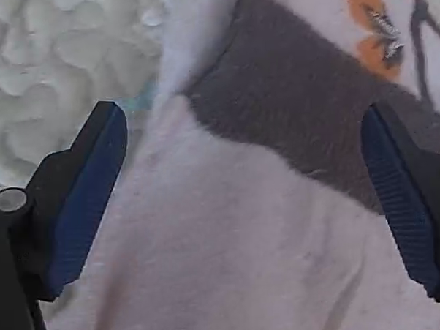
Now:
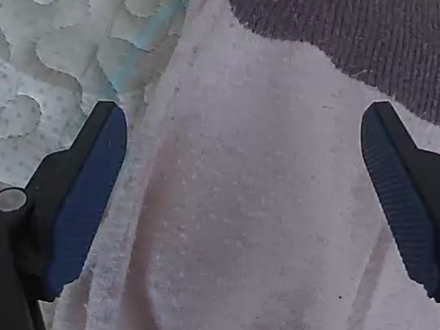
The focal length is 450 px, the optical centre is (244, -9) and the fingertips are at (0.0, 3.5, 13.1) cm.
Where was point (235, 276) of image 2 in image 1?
out of view
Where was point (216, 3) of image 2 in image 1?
[177, 109]
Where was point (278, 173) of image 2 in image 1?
[227, 271]
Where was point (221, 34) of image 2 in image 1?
[180, 138]
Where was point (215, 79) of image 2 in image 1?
[172, 183]
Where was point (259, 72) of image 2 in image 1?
[214, 176]
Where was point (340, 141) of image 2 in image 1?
[289, 237]
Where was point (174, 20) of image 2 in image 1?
[138, 115]
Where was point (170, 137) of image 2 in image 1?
[129, 238]
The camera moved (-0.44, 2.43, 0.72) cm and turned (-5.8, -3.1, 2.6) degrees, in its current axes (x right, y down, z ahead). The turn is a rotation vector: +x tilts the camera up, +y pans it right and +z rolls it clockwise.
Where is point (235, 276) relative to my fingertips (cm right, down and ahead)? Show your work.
Same point in image 1: out of view, so can't triangulate
Depth by eye ≈ 13.1 cm
Right of the camera ≈ -0.3 cm
Down from the camera ≈ 9.7 cm
From the fingertips = (right, down, depth) - fingertips = (-0.3, 9.7, 13.1) - (0.0, 3.5, 13.1) = (-0.3, 6.2, 0.0) cm
Is that point where the fingertips would close? no
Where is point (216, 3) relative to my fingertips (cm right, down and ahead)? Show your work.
Same point in image 1: (177, 109)
Lens distortion: small
With the camera's turn undone = (177, 109) rotated by (5.8, 3.1, -2.6) degrees = (207, 63)
Parallax in y = 63 - 3 = 60 px
Pixels from centre = 63 - (-9) = 72 px
Depth = (focal length · move down - pixels from centre · move ahead) / parallax = (450 · 2.43 - 72 · 0.72) / 60 = (1093.5 - 51.84) / 60 = 1041.66 / 60 = 17.4 cm
Right of the camera = (x - centre x) · depth / focal length = (216 - 244) · 17.4 / 450 = -1.1 cm
Down from the camera = (y - centre y) · depth / focal length = (3 - (-9)) · 17.4 / 450 = 0.5 cm
From the fingertips = (right, down, depth) - fingertips = (-1.1, 0.5, 17.4) - (0.0, 3.5, 13.1) = (-1.1, -3.0, 4.3) cm
Is that point where the fingertips would close? no
